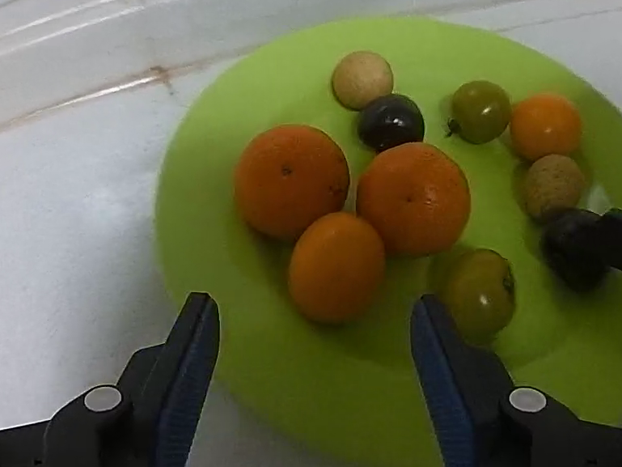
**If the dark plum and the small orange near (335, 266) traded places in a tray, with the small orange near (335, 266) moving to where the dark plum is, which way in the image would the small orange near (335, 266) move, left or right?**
Right.

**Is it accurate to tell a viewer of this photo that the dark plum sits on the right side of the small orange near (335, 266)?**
Yes.

